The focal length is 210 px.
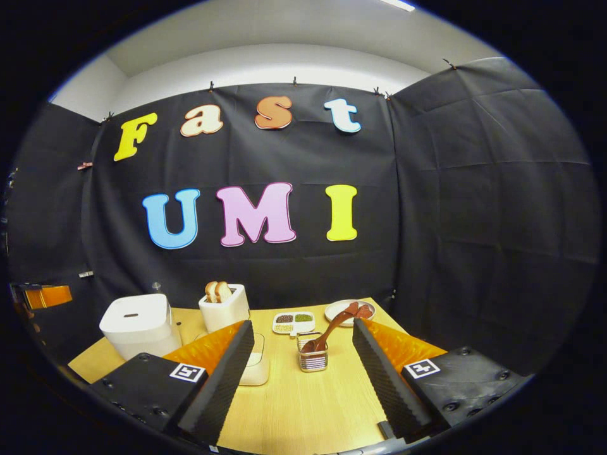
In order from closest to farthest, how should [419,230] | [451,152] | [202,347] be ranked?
[202,347] < [451,152] < [419,230]

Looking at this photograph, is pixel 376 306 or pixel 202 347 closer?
pixel 202 347

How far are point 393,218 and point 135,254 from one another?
1.443 meters

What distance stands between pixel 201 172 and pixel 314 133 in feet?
2.062

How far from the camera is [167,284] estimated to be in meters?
0.845

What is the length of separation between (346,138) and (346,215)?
499 millimetres

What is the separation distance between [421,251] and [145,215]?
146.4cm

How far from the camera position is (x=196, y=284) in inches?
34.74

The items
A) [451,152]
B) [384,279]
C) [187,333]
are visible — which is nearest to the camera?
[187,333]

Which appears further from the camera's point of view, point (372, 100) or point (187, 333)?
point (372, 100)

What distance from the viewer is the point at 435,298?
0.828 metres

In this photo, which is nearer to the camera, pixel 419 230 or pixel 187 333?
pixel 187 333

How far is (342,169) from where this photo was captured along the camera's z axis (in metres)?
1.021

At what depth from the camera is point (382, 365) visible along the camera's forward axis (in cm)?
7.3

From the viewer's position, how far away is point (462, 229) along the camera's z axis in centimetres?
72.5

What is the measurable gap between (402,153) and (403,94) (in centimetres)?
51.4

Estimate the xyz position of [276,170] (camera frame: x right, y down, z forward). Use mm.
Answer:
(-130, -317, 951)

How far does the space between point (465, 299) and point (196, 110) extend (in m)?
1.760

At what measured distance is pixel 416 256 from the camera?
0.982m

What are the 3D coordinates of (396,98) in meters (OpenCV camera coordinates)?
(0.636, -1.003, 1.004)

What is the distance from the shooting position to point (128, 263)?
754mm

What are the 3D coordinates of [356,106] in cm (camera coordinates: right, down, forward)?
(33.8, -87.8, 105.0)

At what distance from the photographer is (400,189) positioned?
3.571ft
